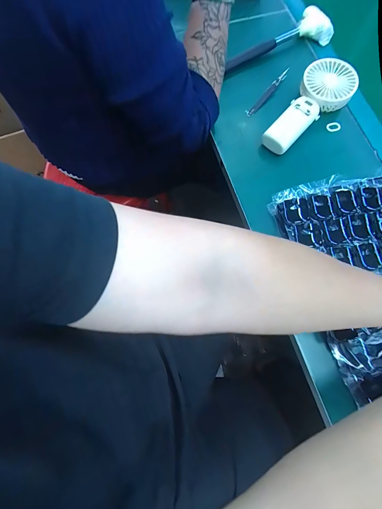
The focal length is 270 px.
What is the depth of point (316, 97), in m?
0.423
